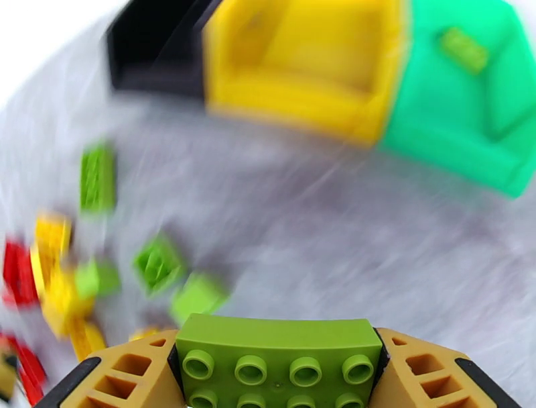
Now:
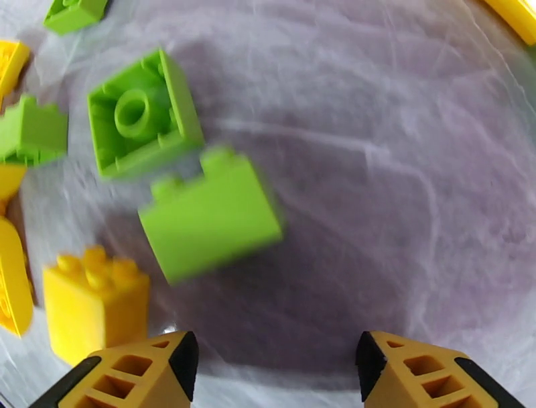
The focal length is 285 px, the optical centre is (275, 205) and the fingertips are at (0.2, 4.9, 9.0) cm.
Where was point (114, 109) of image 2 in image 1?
[145, 268]
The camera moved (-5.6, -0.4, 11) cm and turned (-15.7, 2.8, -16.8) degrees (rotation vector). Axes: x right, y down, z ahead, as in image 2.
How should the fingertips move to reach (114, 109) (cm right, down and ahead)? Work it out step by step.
Match in image 1: (145, 268)
Lens distortion: too large to triangulate
Depth by eye: about 8.1 cm
Right of the camera: about -5.5 cm
Down from the camera: about -3.3 cm
Offset = (right, down, depth) - fingertips = (-5.5, -3.3, 8.1) - (0.2, 4.9, 9.0) = (-5.7, -8.2, -0.9) cm
Between the fingers? no
